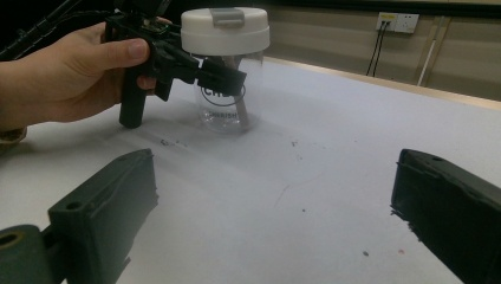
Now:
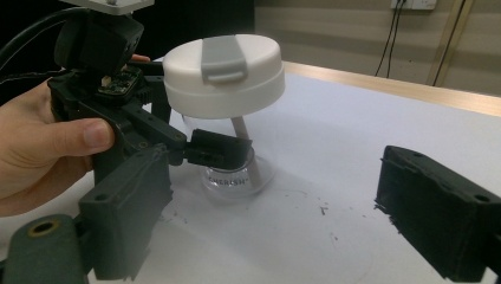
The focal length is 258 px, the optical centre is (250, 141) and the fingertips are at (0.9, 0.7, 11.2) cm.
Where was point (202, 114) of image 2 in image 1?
[210, 50]
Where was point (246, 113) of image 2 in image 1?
[241, 54]
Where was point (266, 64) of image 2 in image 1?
[257, 19]
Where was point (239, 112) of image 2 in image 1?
[237, 51]
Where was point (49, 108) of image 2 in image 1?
[98, 39]
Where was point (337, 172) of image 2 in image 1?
[308, 123]
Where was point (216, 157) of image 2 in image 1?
[220, 79]
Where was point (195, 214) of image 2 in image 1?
[193, 141]
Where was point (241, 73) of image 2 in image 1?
[240, 21]
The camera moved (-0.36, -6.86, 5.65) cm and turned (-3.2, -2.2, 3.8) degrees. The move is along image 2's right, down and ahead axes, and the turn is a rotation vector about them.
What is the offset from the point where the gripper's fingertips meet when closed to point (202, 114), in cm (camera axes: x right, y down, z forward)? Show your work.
Match in image 1: (210, 50)
Lens distortion: small
With the camera's turn undone = (210, 50) rotated by (3.2, 2.2, -3.8) degrees = (213, 37)
Shift in y = 37 - 114 = -77 px
Pixels from centre = 37 - 141 = -104 px
Depth = (focal length * move down - pixels from centre * move ahead) / shift = (258 * (-6.86) - (-104) * 5.65) / (-77) = (-1769.88 - (-587.6)) / (-77) = -1182.28 / (-77) = 15.4 cm
Right of the camera = (x - centre x) * depth / focal length = (202 - 250) * 15.4 / 258 = -2.9 cm
Down from the camera = (y - centre y) * depth / focal length = (114 - 141) * 15.4 / 258 = -1.6 cm
From the fingertips = (right, down, depth) - fingertips = (-2.9, -1.6, 15.4) - (0.9, 0.7, 11.2) = (-3.8, -2.3, 4.2) cm
Between the fingers? no
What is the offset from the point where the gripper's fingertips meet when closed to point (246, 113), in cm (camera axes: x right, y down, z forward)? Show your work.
Match in image 1: (241, 54)
Lens distortion: small
With the camera's turn undone = (241, 54) rotated by (3.2, 2.2, -3.8) degrees = (244, 38)
Shift in y = 38 - 113 = -75 px
Pixels from centre = 38 - 141 = -103 px
Depth = (focal length * move down - pixels from centre * move ahead) / shift = (258 * (-6.86) - (-103) * 5.65) / (-75) = (-1769.88 - (-581.95)) / (-75) = -1187.93 / (-75) = 15.8 cm
Right of the camera = (x - centre x) * depth / focal length = (246 - 250) * 15.8 / 258 = -0.2 cm
Down from the camera = (y - centre y) * depth / focal length = (113 - 141) * 15.8 / 258 = -1.7 cm
From the fingertips = (right, down, depth) - fingertips = (-0.2, -1.7, 15.8) - (0.9, 0.7, 11.2) = (-1.1, -2.4, 4.6) cm
Between the fingers? no
